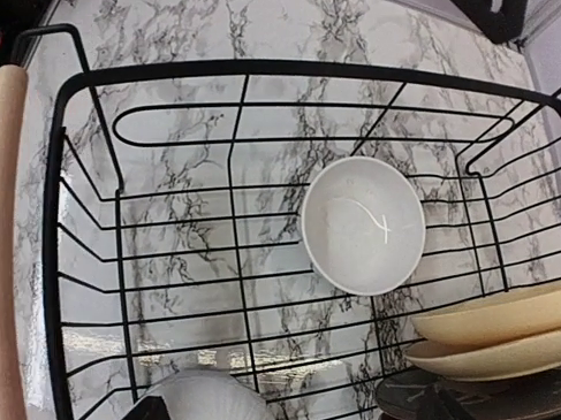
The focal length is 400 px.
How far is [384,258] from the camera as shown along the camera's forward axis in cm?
33.0

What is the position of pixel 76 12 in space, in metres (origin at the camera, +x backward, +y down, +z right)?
(-0.388, -0.235, -0.242)

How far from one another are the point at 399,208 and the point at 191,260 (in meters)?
0.185

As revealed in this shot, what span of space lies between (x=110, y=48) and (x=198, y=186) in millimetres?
191

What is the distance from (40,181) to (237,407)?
26.6 cm

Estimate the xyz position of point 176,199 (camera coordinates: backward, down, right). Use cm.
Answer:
(-35.2, -1.0, -9.4)

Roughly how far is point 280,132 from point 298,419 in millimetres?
276

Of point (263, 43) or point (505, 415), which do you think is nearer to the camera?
point (505, 415)

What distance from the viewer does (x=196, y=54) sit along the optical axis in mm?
404

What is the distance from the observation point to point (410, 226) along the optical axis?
1.065 feet

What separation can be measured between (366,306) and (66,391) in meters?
0.279

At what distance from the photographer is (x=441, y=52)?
502 mm

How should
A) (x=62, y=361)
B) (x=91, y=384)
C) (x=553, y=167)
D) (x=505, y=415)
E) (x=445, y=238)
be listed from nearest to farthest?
(x=62, y=361) < (x=505, y=415) < (x=91, y=384) < (x=445, y=238) < (x=553, y=167)

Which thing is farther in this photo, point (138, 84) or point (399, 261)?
point (138, 84)

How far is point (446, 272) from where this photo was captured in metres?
0.396

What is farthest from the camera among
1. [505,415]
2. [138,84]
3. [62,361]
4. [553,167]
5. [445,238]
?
[553,167]

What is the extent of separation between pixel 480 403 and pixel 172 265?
0.264 metres

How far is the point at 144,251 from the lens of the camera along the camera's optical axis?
1.088 feet

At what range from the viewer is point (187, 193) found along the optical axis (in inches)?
14.03

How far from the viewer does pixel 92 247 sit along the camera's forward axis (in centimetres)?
32.1

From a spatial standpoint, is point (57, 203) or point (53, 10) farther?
point (53, 10)

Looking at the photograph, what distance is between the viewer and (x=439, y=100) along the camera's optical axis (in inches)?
18.44

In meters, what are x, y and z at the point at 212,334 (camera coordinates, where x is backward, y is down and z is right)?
(-0.325, 0.106, -0.058)
